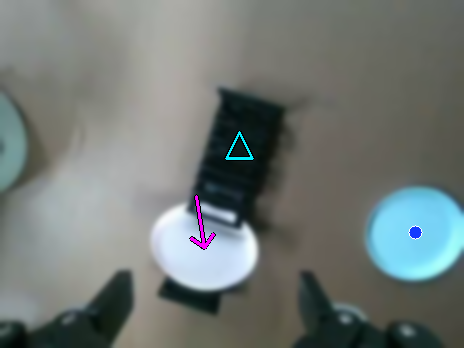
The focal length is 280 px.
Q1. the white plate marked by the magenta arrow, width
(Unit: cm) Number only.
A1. 18.4

